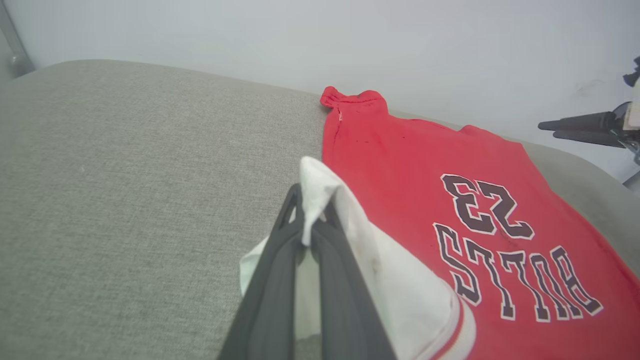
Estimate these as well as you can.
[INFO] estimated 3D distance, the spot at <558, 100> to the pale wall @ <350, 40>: 60.3 centimetres
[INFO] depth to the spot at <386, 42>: 53.6 centimetres
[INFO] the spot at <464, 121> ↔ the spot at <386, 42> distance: 31.7 centimetres
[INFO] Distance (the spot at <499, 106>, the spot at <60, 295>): 85.3 centimetres
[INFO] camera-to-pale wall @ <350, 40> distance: 53.0 centimetres
